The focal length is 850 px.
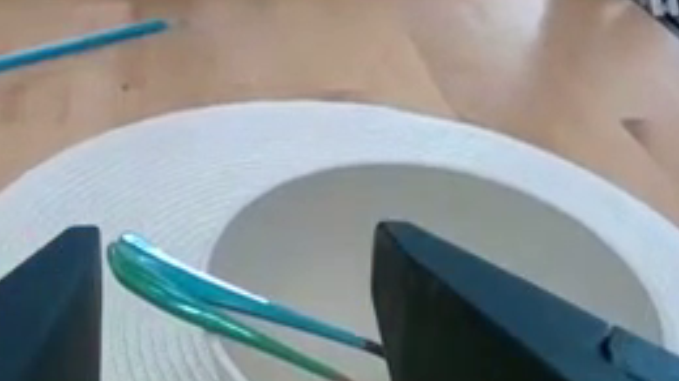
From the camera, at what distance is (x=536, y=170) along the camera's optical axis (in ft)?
1.596

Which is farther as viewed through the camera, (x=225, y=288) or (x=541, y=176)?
(x=541, y=176)

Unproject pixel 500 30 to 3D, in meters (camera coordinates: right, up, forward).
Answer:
(0.111, 0.116, 0.633)

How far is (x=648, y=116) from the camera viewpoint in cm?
55.0

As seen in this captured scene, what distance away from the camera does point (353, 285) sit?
356 millimetres

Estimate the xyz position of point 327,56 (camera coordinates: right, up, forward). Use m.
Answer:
(-0.009, 0.092, 0.585)

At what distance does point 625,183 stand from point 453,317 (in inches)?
16.63

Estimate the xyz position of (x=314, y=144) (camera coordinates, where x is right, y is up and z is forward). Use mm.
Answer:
(-16, 26, 492)

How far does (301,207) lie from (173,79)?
237mm

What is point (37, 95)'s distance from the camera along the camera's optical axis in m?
0.513

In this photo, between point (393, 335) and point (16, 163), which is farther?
point (16, 163)

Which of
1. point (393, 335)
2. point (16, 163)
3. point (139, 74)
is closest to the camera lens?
point (393, 335)

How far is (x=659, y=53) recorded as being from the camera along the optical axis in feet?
2.038

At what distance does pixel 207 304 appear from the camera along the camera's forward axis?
27.0 cm

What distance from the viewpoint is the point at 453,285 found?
0.296ft

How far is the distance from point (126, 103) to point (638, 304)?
1.044ft

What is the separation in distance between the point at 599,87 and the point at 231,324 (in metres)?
0.378

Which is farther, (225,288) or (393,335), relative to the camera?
(225,288)

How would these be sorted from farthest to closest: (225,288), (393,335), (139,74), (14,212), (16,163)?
(139,74), (16,163), (14,212), (225,288), (393,335)

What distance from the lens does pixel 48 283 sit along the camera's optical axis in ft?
0.275

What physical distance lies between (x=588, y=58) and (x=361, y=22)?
0.503 ft

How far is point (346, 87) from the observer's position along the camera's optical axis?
1.805ft

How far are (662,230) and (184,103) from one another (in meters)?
0.266
